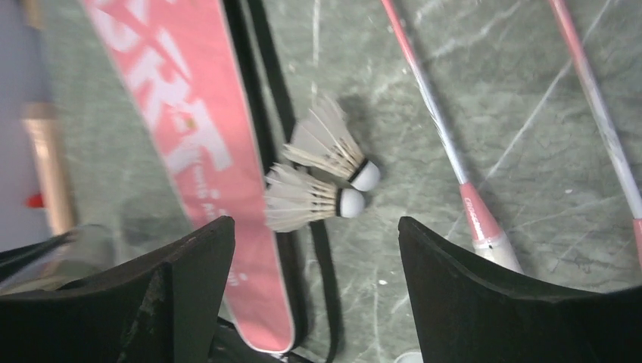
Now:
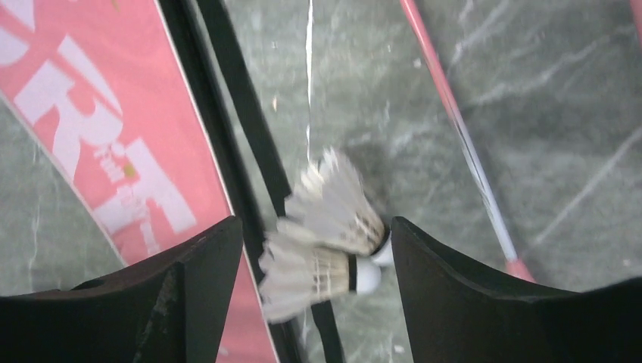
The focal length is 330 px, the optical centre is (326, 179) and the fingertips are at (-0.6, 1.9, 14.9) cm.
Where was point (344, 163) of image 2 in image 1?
[335, 108]
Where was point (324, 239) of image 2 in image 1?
[312, 156]
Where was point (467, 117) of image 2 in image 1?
[428, 68]
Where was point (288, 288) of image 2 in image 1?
[287, 199]
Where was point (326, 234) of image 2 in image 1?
[315, 154]
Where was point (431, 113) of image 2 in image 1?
[401, 67]
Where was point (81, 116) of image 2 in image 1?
[165, 84]
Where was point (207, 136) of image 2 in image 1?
[244, 93]
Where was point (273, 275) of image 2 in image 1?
[276, 186]
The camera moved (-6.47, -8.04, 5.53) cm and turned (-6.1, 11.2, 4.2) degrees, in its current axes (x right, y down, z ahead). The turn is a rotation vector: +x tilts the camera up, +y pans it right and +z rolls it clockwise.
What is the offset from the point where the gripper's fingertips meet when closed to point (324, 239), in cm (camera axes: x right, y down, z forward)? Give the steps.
In image 1: (312, 156)
Lens distortion: small
Corrected for the turn = (312, 156) rotated by (6.1, -11.2, -4.2) degrees = (242, 123)
Shift in y = 123 - 239 = -116 px
Pixels from centre = 123 - 179 = -56 px
Depth = (focal length · move down - pixels from centre · move ahead) / shift = (330 · (-8.04) - (-56) · 5.53) / (-116) = (-2653.2 - (-309.68)) / (-116) = -2343.52 / (-116) = 20.2 cm
Right of the camera = (x - centre x) · depth / focal length = (324 - 326) · 20.2 / 330 = -0.1 cm
Down from the camera = (y - centre y) · depth / focal length = (239 - 179) · 20.2 / 330 = 3.7 cm
Offset = (right, down, depth) - fingertips = (-0.1, 3.7, 20.2) - (-0.6, 1.9, 14.9) = (0.5, 1.8, 5.3) cm
Would the fingertips close on that exact spot? no
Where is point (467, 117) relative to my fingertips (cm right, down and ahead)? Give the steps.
In image 1: (428, 68)
Lens distortion: small
Corrected for the turn = (428, 68) rotated by (6.1, -11.2, -4.2) degrees = (354, 27)
Shift in x = 354 - 467 = -113 px
Pixels from centre = 354 - 326 = 28 px
Depth = (focal length · move right - pixels from centre · move ahead) / shift = (330 · (-6.47) - 28 · 5.53) / (-113) = (-2135.1 - 154.84) / (-113) = -2289.94 / (-113) = 20.3 cm
Right of the camera = (x - centre x) · depth / focal length = (467 - 326) · 20.3 / 330 = 8.7 cm
Down from the camera = (y - centre y) · depth / focal length = (117 - 179) · 20.3 / 330 = -3.8 cm
Offset = (right, down, depth) - fingertips = (8.7, -3.8, 20.3) - (-0.6, 1.9, 14.9) = (9.3, -5.7, 5.4) cm
Would the fingertips close on that exact spot? no
